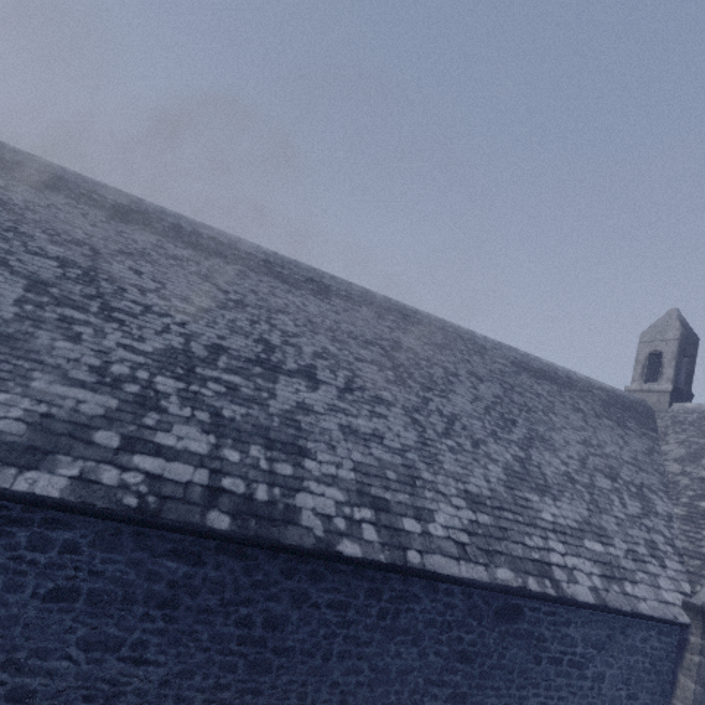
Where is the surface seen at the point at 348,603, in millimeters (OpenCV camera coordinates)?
(-77, 3820, 7035)

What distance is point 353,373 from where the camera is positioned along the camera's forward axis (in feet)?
35.4

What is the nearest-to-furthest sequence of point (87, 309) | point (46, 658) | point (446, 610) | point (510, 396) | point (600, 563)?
1. point (46, 658)
2. point (446, 610)
3. point (87, 309)
4. point (600, 563)
5. point (510, 396)

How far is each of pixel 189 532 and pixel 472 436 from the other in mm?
7042

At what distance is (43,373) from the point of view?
6.76 metres

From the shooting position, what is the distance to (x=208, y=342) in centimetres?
921

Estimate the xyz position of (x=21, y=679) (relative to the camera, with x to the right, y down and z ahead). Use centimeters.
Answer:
(-400, 394, 534)

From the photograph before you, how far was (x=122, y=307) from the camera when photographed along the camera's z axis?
883 centimetres

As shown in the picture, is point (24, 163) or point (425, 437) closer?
point (425, 437)

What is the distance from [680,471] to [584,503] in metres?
5.54

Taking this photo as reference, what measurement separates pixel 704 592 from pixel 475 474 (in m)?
5.32

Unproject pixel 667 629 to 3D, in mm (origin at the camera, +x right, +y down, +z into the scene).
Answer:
(6355, 5622, 9692)

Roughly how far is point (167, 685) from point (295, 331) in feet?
23.4

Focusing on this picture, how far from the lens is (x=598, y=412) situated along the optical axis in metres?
15.9

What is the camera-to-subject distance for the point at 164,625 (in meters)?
6.01

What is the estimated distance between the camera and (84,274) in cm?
909

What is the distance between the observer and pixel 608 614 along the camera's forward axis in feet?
30.0

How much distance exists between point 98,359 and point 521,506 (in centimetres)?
860

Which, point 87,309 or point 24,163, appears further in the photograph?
point 24,163

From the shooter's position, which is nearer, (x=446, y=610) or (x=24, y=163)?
(x=446, y=610)

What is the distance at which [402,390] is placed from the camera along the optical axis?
1117 cm

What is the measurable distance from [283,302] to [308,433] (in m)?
4.55

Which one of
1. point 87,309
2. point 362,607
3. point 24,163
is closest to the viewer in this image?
point 362,607
